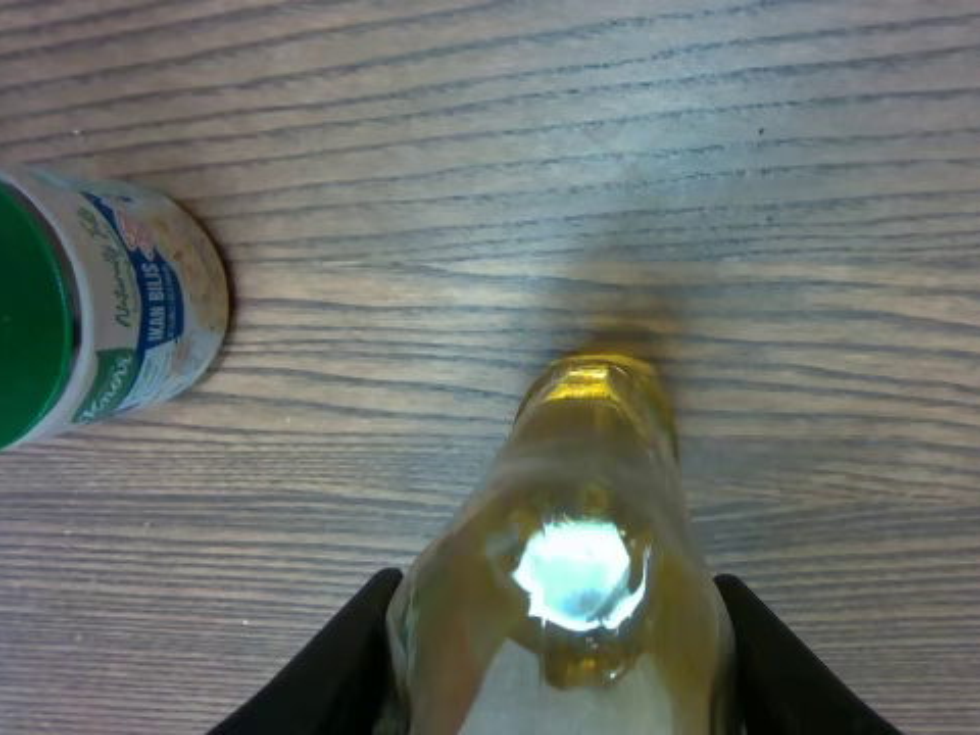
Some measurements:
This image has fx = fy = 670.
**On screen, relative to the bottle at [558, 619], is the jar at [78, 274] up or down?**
up

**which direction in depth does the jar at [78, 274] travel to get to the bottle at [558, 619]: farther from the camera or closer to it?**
closer

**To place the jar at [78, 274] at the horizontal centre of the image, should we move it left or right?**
right

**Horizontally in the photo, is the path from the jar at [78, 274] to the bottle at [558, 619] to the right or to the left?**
right

